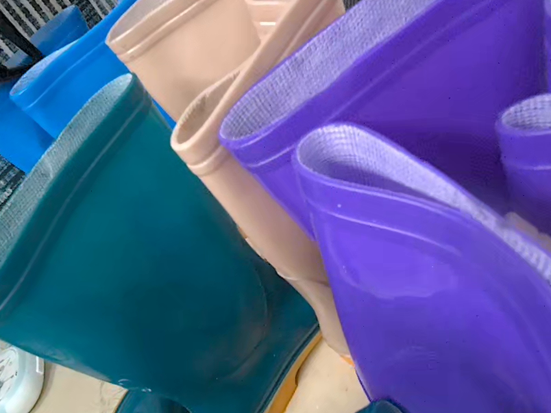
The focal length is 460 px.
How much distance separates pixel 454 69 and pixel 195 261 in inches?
7.84

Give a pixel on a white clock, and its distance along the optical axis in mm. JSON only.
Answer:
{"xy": [5, 379], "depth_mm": 583}

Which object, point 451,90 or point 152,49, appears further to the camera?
point 152,49

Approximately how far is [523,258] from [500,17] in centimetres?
13.0

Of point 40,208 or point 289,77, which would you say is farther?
point 40,208

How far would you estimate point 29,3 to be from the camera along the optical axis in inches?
25.26

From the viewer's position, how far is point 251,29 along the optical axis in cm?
39.1

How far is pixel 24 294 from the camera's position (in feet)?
0.778

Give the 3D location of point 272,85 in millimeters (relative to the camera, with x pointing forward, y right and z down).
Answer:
(219, -1, -51)

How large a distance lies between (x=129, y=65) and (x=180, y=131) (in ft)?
0.636

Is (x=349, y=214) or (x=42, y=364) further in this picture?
(x=42, y=364)

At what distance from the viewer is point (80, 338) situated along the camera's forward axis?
0.262 meters

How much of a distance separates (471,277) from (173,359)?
232 mm

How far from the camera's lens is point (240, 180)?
0.759 ft

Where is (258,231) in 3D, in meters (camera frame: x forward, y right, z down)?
(0.259, -0.009, 0.014)

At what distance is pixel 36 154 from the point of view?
489mm

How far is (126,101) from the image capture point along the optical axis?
0.949 ft

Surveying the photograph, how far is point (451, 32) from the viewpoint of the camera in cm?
20.4
